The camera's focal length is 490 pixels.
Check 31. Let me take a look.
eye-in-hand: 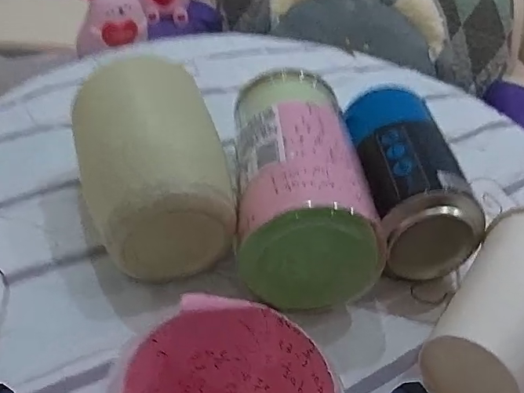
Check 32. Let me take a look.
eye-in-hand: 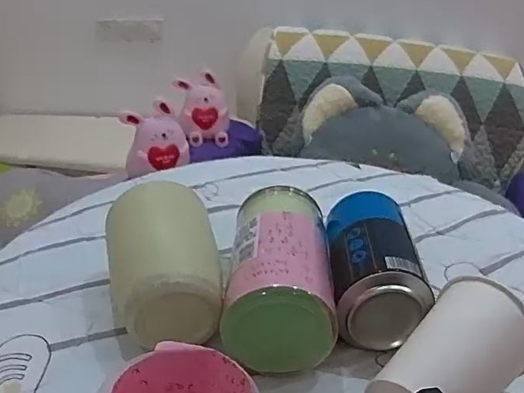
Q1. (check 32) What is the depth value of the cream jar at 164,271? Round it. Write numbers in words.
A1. twenty-eight centimetres

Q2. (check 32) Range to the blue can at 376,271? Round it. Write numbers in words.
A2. twenty-seven centimetres

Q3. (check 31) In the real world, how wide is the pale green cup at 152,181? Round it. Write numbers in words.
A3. seven centimetres

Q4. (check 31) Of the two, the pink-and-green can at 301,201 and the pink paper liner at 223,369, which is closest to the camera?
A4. the pink paper liner

